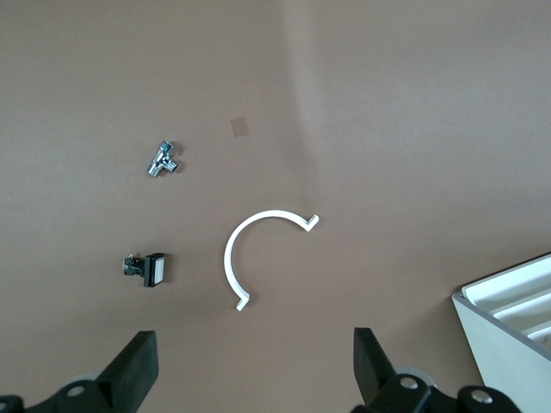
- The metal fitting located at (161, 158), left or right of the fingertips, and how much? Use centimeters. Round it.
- Roughly 18 cm to the left.
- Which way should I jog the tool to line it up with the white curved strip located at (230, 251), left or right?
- Left, I think.
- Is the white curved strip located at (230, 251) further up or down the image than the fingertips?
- The white curved strip located at (230, 251) is further up in the image.
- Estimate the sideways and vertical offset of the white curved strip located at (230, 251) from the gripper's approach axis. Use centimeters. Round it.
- The gripper should go 7 cm to the left and 4 cm down.
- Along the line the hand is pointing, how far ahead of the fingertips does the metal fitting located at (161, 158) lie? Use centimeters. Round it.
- 38 cm.
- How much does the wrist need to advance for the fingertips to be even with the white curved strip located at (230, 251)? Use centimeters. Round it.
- 38 cm in the pointing direction.
